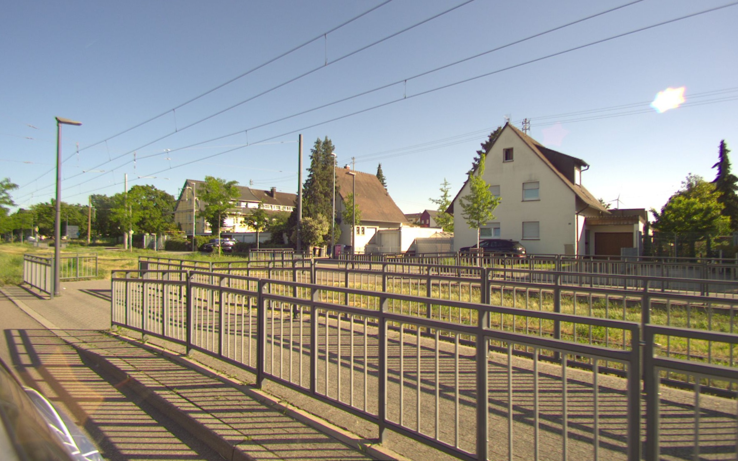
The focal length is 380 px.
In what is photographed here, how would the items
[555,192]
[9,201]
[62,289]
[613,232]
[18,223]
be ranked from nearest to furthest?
[62,289]
[555,192]
[613,232]
[9,201]
[18,223]

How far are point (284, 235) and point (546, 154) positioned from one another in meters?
28.9

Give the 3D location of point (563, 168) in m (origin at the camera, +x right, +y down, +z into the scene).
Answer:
(14.58, -4.33, 27.87)

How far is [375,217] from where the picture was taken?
4070 cm

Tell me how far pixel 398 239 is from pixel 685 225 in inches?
894

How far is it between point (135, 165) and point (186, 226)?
44.8 m

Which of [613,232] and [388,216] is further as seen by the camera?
[388,216]

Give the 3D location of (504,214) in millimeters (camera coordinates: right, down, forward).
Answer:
(10228, -1016, 27868)

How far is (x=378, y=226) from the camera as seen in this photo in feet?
136

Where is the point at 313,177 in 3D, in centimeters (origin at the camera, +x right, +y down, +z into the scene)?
(-468, -477, 3616)

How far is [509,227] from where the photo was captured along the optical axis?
27.6 m

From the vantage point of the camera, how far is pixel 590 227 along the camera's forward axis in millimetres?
28257

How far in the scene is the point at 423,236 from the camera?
1671 inches

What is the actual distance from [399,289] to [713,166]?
6233cm

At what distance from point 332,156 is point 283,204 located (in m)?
48.6

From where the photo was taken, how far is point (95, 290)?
11340 millimetres

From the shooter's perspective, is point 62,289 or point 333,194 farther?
point 333,194

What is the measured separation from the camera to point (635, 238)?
82.5ft

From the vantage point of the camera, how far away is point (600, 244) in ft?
92.7

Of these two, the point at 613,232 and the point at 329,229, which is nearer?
the point at 613,232

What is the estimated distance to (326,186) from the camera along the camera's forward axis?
37946mm

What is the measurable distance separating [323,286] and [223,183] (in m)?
18.4

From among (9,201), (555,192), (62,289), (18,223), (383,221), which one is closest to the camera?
(62,289)
